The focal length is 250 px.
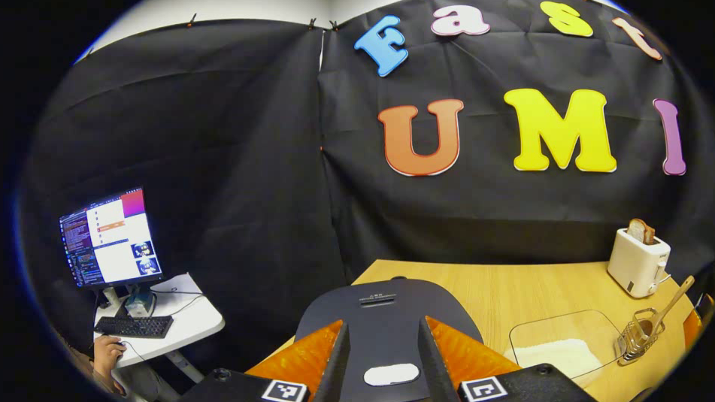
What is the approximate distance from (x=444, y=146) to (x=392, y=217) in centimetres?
33.6

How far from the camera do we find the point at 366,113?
0.873 meters

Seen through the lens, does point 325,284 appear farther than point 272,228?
Yes

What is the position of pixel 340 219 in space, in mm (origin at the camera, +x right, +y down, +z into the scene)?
(-71, 86, 1008)

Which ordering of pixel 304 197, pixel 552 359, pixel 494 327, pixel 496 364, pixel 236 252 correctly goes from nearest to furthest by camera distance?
1. pixel 496 364
2. pixel 552 359
3. pixel 494 327
4. pixel 236 252
5. pixel 304 197

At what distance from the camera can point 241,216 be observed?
2.786ft

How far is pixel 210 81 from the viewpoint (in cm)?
67.2

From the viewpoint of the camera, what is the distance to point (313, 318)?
0.256 m

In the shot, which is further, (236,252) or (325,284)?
(325,284)

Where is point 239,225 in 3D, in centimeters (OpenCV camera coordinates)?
(-46.2, 9.6, 84.5)

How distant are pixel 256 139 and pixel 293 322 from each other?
0.926m

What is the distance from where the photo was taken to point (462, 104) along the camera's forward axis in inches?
25.25

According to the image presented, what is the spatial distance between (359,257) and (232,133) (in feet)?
2.533

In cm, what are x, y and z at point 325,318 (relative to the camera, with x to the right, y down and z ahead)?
(-4.2, 15.6, 25.0)

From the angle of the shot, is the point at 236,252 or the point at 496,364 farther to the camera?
the point at 236,252

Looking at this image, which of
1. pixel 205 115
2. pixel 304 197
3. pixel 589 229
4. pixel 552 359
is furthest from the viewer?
pixel 304 197

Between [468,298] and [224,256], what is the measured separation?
0.868m

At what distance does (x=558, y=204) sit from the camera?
499mm

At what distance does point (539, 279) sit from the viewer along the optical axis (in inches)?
19.29

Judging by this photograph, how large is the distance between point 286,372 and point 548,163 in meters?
0.733

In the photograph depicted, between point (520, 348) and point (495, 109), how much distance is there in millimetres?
699

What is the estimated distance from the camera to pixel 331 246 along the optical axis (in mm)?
1041

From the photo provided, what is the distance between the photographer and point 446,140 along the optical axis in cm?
69.7
